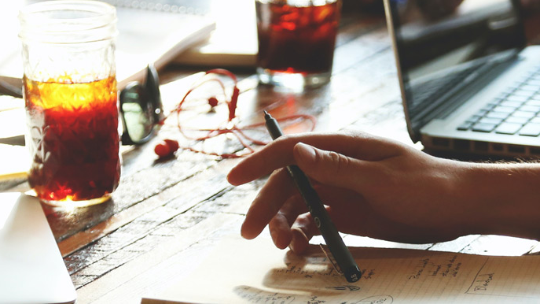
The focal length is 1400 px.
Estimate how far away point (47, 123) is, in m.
0.891
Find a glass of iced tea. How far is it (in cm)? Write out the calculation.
Position in the image: (72, 101)
Edge pixels: (64, 1), (77, 205)
Size in pixels = √((77 − 64)² + (205 − 1)²) = 204 px
Physical size ≈ 13.0 cm
Distance = focal length × physical size / size in pixels = 1400 × 13.0 / 204 = 89.2 cm
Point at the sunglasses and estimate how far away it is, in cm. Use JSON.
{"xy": [129, 113], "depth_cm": 102.4}
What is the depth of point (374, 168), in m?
0.828
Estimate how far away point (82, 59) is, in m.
0.892
